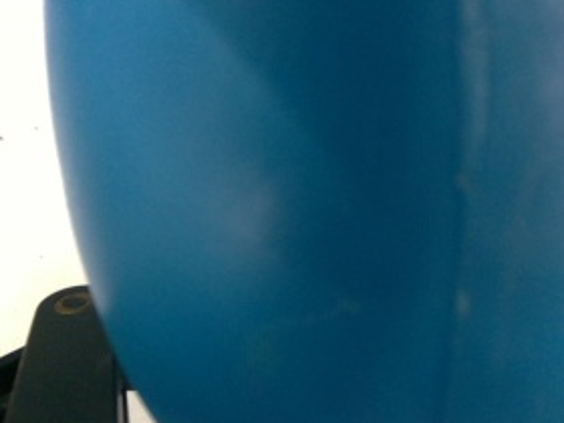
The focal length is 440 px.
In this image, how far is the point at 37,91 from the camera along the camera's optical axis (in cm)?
21.7

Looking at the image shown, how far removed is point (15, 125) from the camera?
0.209 m

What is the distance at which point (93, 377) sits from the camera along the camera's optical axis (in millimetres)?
67

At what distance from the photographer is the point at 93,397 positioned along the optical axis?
0.063 meters

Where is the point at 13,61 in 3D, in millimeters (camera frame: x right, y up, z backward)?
(-142, 80, -222)

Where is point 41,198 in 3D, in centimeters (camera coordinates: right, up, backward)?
(-11.1, 0.6, -19.7)

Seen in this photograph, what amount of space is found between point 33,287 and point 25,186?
49 mm

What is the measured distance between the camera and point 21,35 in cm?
22.8

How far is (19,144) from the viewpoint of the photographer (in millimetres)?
206

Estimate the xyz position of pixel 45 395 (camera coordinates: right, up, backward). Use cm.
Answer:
(-3.5, -2.7, -6.3)

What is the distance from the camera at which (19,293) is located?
0.598ft

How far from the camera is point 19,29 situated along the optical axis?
230 mm

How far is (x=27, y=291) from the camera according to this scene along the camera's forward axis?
182mm
